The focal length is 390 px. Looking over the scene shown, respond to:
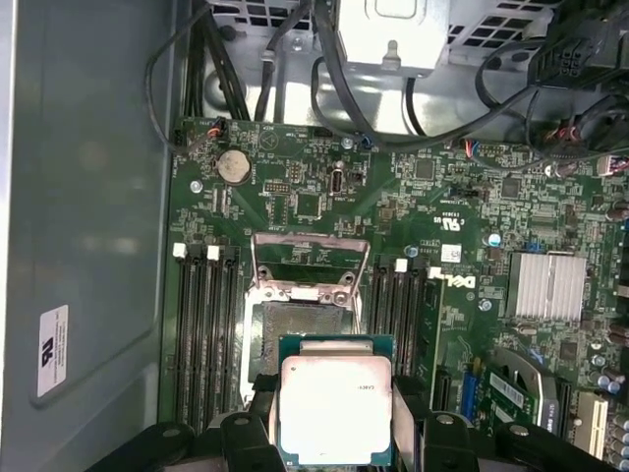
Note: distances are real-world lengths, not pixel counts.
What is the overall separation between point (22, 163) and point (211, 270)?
0.490ft

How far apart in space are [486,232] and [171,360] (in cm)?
22.6

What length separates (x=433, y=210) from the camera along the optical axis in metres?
0.257

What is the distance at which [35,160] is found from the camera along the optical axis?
0.374ft

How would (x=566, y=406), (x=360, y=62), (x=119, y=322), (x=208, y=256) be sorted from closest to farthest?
(x=360, y=62)
(x=119, y=322)
(x=208, y=256)
(x=566, y=406)

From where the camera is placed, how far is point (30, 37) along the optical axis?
108mm

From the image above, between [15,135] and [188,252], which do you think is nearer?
[15,135]

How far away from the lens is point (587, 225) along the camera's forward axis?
260 mm

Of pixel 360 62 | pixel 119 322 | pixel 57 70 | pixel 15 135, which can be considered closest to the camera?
pixel 15 135

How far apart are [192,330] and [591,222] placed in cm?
27.6

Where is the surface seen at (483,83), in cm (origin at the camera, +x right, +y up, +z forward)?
(10.6, 9.9, 24.2)

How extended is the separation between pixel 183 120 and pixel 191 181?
39 mm

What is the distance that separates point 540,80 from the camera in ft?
0.660

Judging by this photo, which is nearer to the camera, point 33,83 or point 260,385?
point 33,83

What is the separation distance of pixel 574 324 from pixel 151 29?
321 millimetres

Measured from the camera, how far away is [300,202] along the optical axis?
25.4 cm

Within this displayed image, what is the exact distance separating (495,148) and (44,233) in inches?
9.93

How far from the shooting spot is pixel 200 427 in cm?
25.8

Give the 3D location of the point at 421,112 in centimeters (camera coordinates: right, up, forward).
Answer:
(7.3, 8.8, 26.6)

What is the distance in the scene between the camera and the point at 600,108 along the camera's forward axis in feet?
0.778

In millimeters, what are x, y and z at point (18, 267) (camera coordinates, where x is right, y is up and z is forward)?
(-85, -8, 110)

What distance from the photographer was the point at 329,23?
0.578 ft

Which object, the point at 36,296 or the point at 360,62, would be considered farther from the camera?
the point at 360,62
